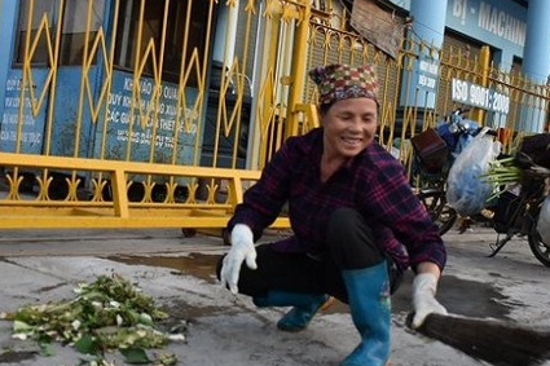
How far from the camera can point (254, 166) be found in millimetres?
5825

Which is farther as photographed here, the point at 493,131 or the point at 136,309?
the point at 493,131

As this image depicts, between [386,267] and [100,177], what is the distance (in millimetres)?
3011

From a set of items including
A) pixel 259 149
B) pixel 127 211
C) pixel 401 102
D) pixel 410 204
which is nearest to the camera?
pixel 410 204

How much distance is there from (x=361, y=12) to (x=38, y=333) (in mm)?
5980

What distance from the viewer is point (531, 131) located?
963 centimetres

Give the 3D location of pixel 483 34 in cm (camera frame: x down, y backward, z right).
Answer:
(-307, -1524, 429)

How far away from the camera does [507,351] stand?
116 inches

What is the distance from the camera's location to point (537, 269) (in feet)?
19.9

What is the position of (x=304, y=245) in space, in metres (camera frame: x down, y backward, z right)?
(0.25, -2.88, 0.12)

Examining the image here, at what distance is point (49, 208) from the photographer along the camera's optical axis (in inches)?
183

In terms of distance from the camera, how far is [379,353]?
2.60 meters

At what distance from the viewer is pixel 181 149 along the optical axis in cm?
707

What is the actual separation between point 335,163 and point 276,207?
1.07 feet

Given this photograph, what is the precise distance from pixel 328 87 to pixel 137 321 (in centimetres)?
119

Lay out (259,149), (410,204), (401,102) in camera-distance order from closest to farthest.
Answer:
(410,204) → (259,149) → (401,102)

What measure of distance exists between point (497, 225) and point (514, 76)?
314 centimetres

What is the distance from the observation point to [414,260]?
8.81ft

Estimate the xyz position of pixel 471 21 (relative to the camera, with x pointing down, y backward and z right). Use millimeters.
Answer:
(-3250, -14837, 3948)

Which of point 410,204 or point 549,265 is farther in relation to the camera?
point 549,265

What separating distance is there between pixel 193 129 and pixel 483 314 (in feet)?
12.9

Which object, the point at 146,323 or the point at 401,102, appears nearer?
the point at 146,323

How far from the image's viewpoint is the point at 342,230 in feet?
8.37
